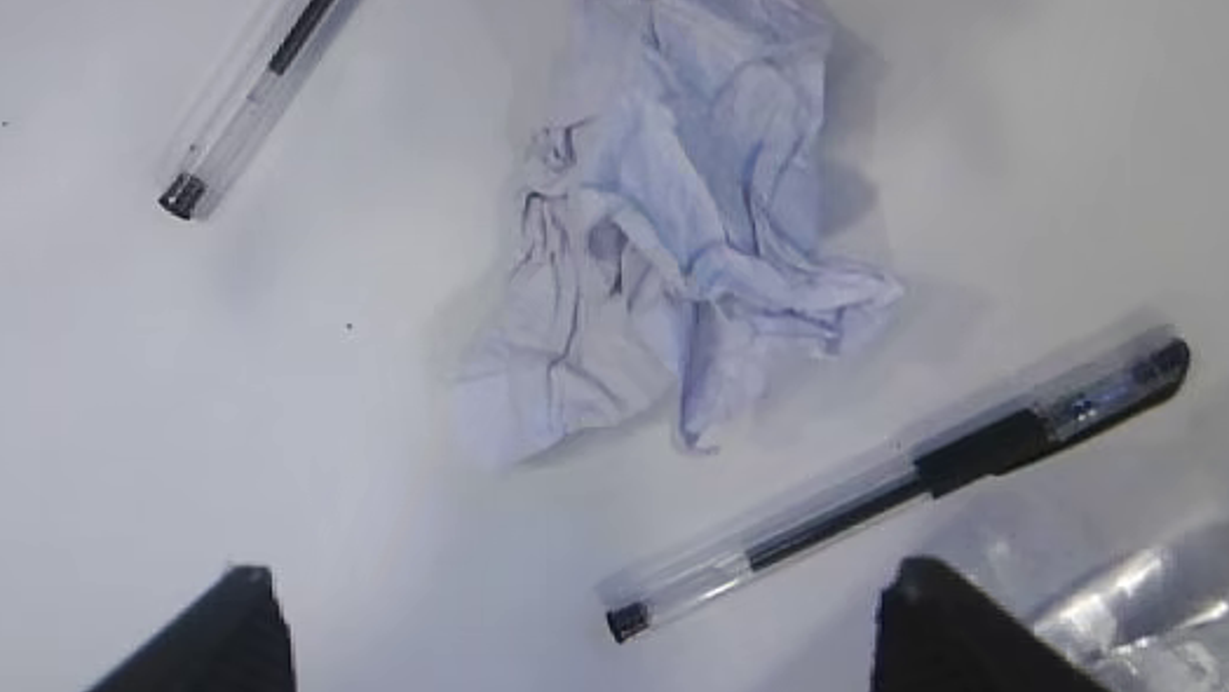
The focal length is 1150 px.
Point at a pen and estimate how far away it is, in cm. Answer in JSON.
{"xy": [1143, 374], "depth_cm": 27.1}
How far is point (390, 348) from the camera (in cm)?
27.2
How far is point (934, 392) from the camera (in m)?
0.277
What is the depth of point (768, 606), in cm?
28.2
